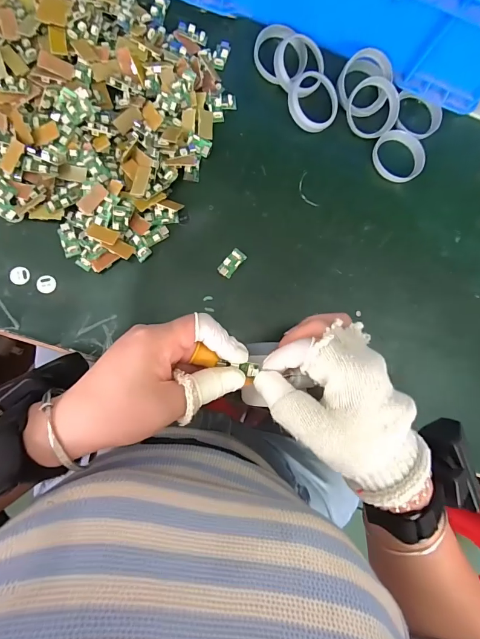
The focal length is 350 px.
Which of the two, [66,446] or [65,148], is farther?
[65,148]

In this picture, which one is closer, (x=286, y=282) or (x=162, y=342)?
(x=162, y=342)

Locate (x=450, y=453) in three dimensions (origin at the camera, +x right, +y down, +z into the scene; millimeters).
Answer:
(163, 103, 271)

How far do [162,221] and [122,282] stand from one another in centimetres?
7.2

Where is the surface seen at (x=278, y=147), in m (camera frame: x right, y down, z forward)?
(0.043, -0.192, 0.390)

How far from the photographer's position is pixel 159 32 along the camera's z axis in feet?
1.267

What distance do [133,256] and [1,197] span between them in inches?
5.46

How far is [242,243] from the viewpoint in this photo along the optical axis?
37.0cm

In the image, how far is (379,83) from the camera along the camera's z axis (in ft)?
1.293

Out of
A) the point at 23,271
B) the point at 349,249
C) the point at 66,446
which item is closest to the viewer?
the point at 66,446

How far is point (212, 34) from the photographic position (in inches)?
15.71

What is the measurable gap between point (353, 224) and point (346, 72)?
6.94 inches

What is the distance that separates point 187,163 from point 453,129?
0.324 meters

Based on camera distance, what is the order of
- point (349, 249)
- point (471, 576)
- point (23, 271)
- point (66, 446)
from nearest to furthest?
1. point (66, 446)
2. point (471, 576)
3. point (23, 271)
4. point (349, 249)

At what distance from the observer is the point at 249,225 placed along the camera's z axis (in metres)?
0.374

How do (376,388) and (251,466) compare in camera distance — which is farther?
(251,466)

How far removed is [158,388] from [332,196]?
0.291 metres

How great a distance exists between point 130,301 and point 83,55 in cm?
25.5

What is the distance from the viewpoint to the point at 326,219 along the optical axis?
0.385 m

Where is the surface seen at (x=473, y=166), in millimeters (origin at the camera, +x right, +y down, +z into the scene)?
(282, -185, 424)

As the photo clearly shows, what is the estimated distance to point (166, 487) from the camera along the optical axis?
217 millimetres

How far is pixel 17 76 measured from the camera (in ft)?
1.135

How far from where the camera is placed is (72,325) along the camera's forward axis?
0.332m
